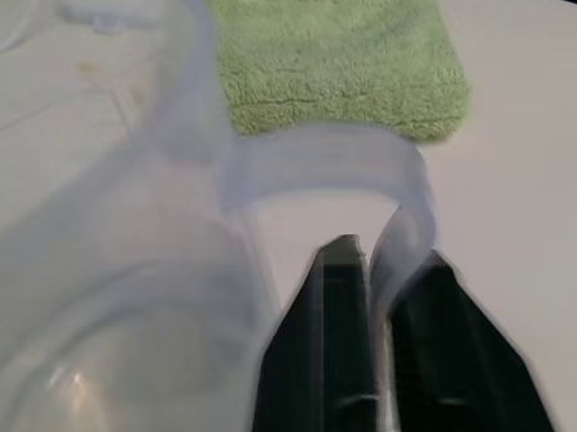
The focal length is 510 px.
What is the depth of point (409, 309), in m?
0.070
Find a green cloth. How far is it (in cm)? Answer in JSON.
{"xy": [366, 53], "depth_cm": 22.5}
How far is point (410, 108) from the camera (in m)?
0.212
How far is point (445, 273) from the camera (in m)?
0.075
